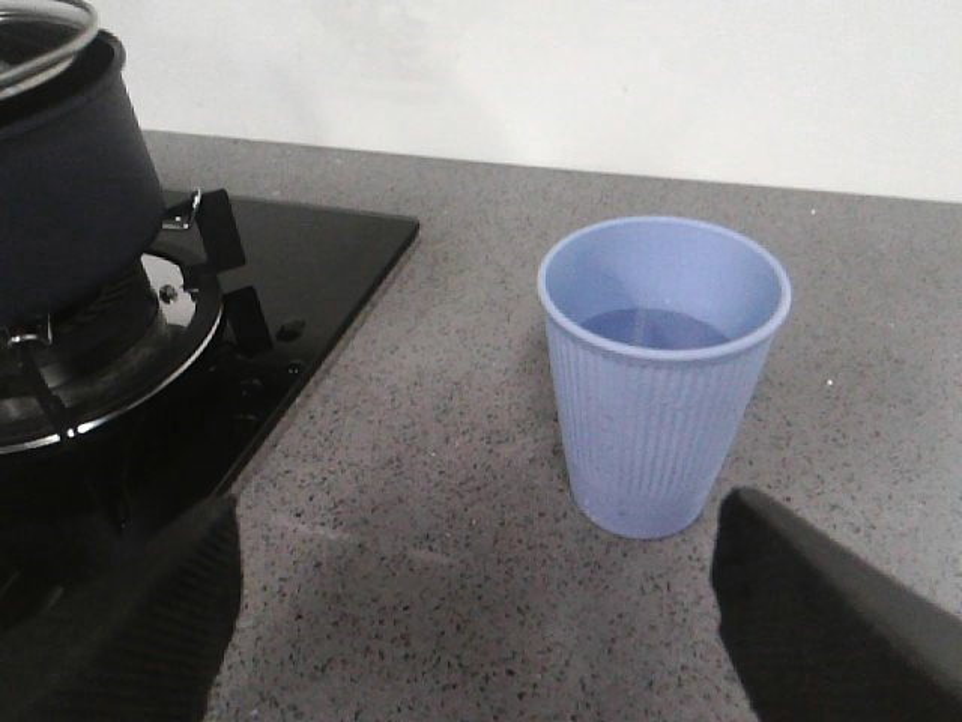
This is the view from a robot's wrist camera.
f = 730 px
move needed by the fingertips to reach the steel-rimmed lid, gripper frame
I need it in cm. Digits only. Count right and down and forward as positive.
Answer:
[-21.1, -8.7, 29.2]
What's the distance from my viewpoint to the light blue ribbed cup? I need it in cm. Digits only.
Answer:
23.2
If the jaws kept going straight ahead, would they pass within 3 centimeters of the light blue ribbed cup?
Answer:
Nope
